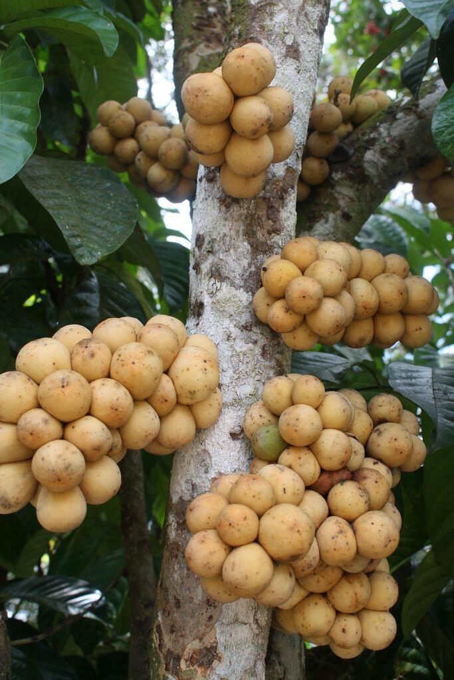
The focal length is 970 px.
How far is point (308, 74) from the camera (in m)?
0.82
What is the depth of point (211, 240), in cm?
76.7
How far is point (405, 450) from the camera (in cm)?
72.7
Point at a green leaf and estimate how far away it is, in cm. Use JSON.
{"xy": [83, 204], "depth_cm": 87.0}
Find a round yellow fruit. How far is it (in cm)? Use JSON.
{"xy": [207, 97], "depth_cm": 71.1}
